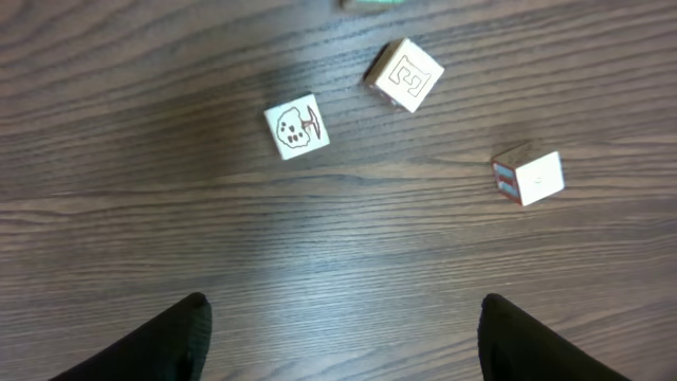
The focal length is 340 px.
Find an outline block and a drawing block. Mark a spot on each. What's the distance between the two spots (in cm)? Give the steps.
Outline block: pixel (405, 73), depth ≈ 19.4 cm
Drawing block: pixel (296, 126), depth ≈ 19.5 cm
Gap across the image ≈ 6.8 cm
Depth gap = 19.5 - 19.4 = 0.1 cm
Straight-line distance = √(gap across the image² + depth gap²) = √(6.8² + 0.1²) = 6.8 cm
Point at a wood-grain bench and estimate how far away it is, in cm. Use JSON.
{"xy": [316, 233], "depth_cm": 25.1}
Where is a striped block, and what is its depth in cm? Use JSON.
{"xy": [529, 177], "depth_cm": 22.8}
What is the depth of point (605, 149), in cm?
26.4
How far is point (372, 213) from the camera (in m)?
0.252
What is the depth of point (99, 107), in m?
0.204
